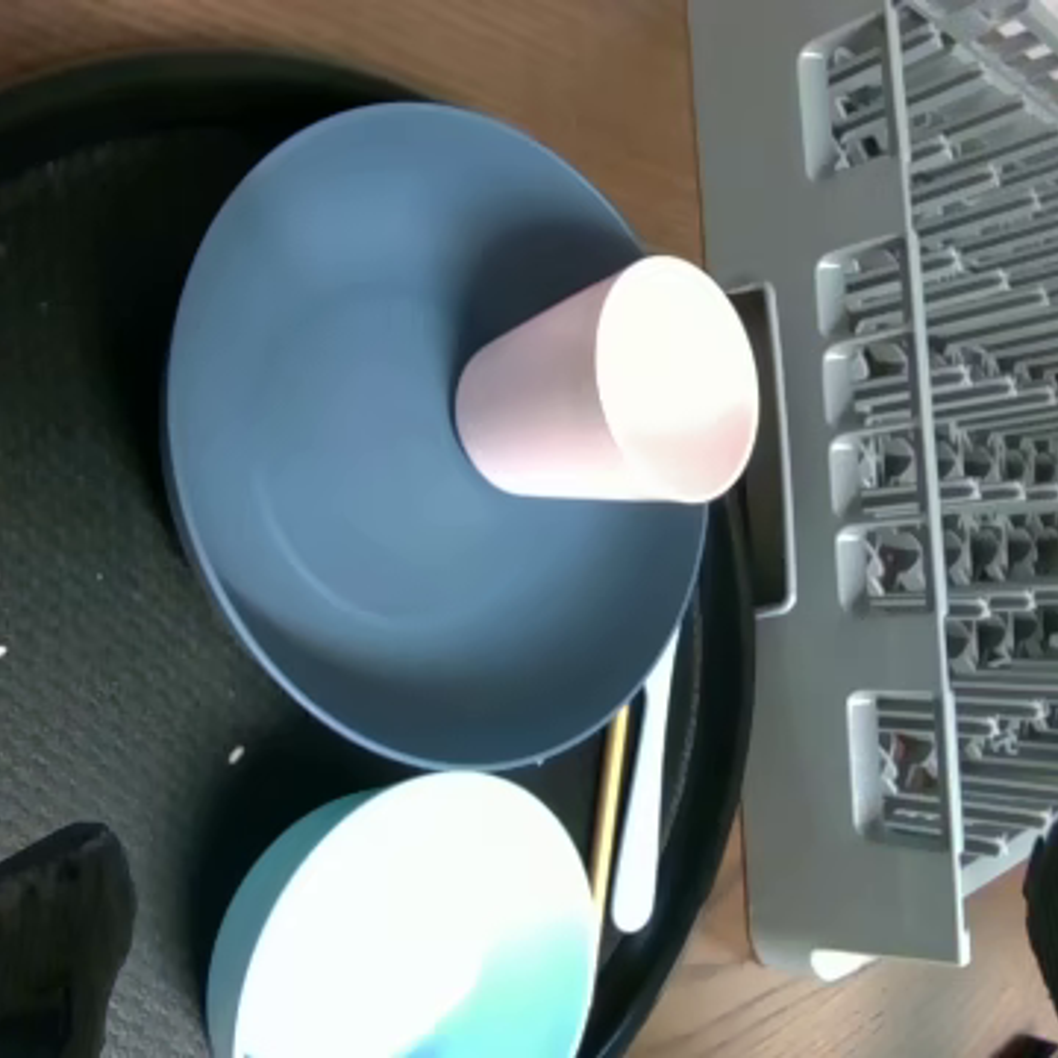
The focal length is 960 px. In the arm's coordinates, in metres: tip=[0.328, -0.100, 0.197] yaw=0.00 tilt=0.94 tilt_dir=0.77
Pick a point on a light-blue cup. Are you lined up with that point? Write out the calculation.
Light-blue cup: pixel (409, 921)
Spot straight below the gripper: (11, 735)
Offset right in the picture ≈ 0.118 m
Offset up in the picture ≈ -0.063 m
Picture right, in the arm's axes = (cos(yaw), sin(yaw)) = (cos(0.00), sin(0.00)) = (1.000, 0.000)
Picture up, in the arm's axes = (-sin(yaw), cos(yaw)) = (0.000, 1.000)
Move = offset right × picture right + offset up × picture up = 0.118 × (1.000, 0.000) + (-0.063) × (0.000, 1.000) = (0.118, -0.063) m
Target = tip + move = (0.328, -0.100) + (0.118, -0.063) = (0.446, -0.163) m
Distance to move = √(0.118² + (-0.063)²) = 0.134 m
Lined up (within 0.02 m)? 0.134 ≥ 0.02, so no
